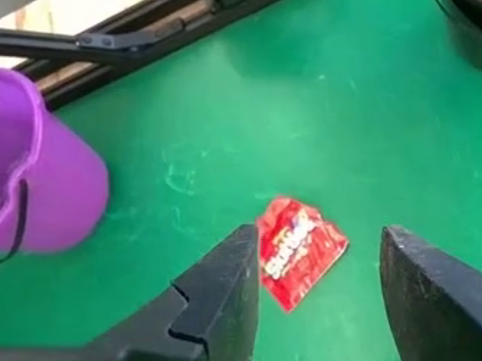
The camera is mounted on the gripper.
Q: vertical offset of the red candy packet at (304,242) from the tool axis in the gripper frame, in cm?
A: down 13.7 centimeters
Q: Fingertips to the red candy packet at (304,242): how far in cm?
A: approx. 28.8 centimeters
